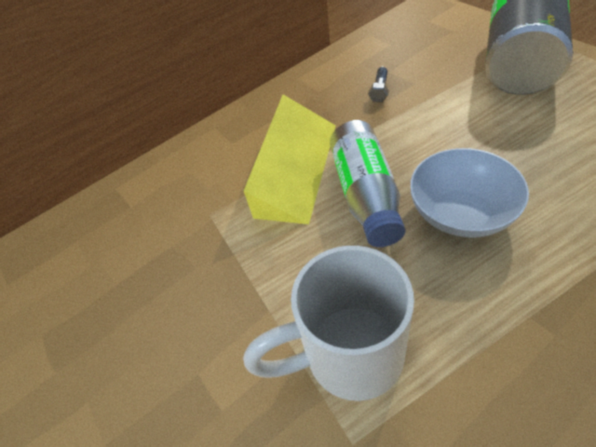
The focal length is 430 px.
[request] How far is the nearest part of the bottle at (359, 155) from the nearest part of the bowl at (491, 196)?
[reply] 9 mm
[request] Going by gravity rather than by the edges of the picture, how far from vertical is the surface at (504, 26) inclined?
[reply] 44 degrees
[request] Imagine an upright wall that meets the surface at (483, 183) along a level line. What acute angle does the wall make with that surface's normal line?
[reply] 41 degrees
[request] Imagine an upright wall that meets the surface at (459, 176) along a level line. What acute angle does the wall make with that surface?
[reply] 48 degrees
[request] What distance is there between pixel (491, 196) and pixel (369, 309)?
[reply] 147 mm
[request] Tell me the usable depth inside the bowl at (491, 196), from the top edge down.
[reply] 28 mm
